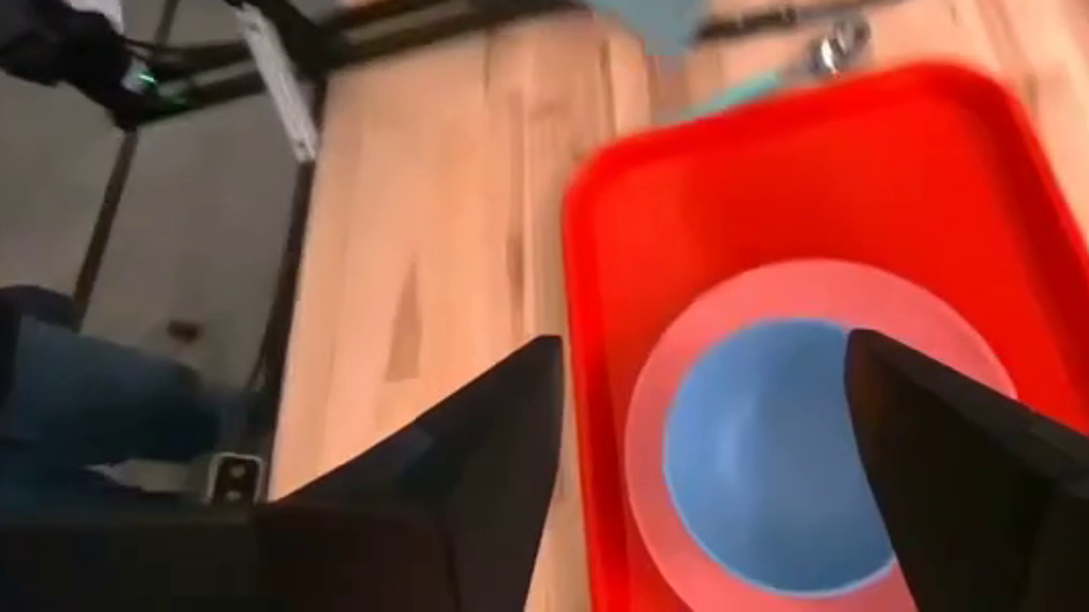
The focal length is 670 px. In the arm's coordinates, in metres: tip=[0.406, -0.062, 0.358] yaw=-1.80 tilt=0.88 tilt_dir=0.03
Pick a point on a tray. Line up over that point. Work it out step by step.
Tray: pixel (877, 170)
Going straight down, the gripper lands at: (824, 529)
Gap right in the image: about 0.066 m
Gap up in the image: about 0.251 m
Image right, in the arm's axes = (cos(yaw), sin(yaw)) = (cos(-1.80), sin(-1.80)) = (-0.227, -0.974)
Image up, in the arm's axes = (-sin(yaw), cos(yaw)) = (0.974, -0.227)
Move = gap right * image right + gap up * image up = 0.066 * (-0.227, -0.974) + 0.251 * (0.974, -0.227) = (0.229, -0.121) m
Target = tip + move = (0.406, -0.062) + (0.229, -0.121) = (0.635, -0.183) m
Distance to move = sqrt(0.229^2 + (-0.121)^2) = 0.259 m
Lined up before the move (within 0.02 m)? 0.259 >= 0.02, so no
